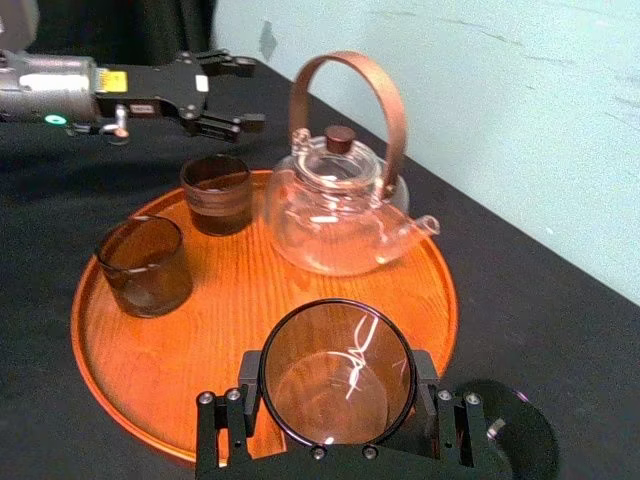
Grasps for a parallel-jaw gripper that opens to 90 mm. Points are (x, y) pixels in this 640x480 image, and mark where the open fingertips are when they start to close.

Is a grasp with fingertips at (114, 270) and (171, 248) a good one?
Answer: No

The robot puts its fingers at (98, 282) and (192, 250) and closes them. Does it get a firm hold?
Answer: Yes

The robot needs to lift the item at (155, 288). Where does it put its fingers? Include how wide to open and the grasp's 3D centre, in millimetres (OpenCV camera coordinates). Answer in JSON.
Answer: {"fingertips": [[92, 285], [199, 251]], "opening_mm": 88, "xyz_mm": [-148, 18, 335]}

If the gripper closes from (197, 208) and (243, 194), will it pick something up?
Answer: No

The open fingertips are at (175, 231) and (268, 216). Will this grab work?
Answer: No

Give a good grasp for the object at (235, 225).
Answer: [[175, 202], [261, 192]]

